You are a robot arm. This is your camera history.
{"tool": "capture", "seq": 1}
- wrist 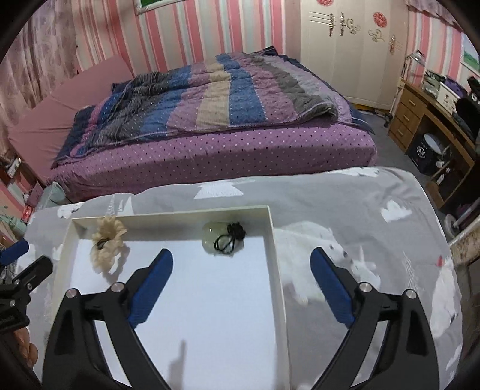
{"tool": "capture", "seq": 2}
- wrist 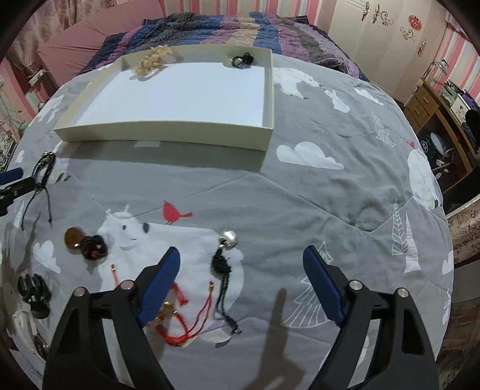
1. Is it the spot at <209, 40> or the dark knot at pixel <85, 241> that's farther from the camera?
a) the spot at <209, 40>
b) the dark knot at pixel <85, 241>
a
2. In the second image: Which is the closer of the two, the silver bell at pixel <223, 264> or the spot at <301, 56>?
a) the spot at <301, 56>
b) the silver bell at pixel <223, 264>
b
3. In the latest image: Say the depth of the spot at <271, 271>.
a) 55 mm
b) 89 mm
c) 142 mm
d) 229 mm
c
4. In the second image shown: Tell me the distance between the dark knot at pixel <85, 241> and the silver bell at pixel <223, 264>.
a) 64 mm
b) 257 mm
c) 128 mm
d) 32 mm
c
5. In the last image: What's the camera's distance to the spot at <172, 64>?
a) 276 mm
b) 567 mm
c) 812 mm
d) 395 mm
a
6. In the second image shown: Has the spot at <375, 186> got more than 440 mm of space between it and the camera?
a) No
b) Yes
a
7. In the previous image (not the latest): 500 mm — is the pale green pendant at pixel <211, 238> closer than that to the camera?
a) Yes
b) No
a
